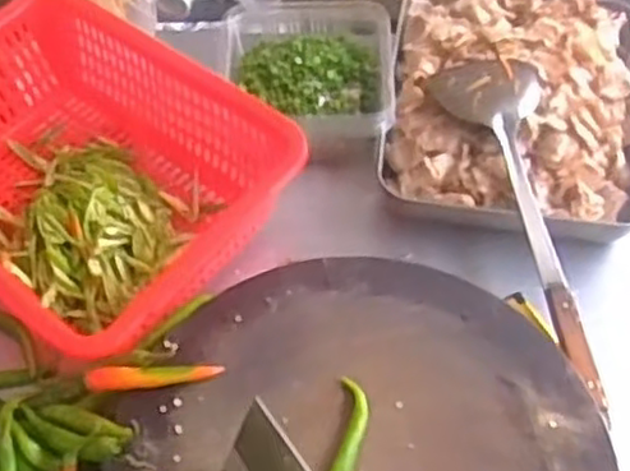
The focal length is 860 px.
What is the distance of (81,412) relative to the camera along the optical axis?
0.632 meters

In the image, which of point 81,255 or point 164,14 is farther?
point 164,14

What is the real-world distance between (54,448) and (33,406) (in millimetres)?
44

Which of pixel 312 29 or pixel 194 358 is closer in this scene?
pixel 194 358

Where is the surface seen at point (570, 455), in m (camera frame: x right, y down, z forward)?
(0.175, 0.151, 0.596)

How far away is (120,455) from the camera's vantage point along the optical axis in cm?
59.4

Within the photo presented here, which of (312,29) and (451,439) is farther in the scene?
(312,29)

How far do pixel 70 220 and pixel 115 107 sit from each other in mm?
160

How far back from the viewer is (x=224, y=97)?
73.3cm

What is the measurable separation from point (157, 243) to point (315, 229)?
0.149 metres

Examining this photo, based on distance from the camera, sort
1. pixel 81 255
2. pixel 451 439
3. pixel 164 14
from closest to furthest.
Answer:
1. pixel 451 439
2. pixel 81 255
3. pixel 164 14

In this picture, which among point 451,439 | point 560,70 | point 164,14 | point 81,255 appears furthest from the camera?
point 164,14

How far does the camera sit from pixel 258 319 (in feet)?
2.190

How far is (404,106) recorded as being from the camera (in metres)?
0.800

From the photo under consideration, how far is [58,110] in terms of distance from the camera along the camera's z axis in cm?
85.3

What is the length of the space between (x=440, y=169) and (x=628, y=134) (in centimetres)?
18.2

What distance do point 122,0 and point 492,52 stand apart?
0.405m

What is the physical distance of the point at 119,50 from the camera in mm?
786

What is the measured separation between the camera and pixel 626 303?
0.754 m

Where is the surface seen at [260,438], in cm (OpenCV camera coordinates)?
(-3.4, 12.6, 53.3)

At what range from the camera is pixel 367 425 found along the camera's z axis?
612 mm

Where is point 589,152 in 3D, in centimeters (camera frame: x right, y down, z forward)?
(24.2, -7.3, 77.3)

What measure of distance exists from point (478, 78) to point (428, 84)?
0.148 ft
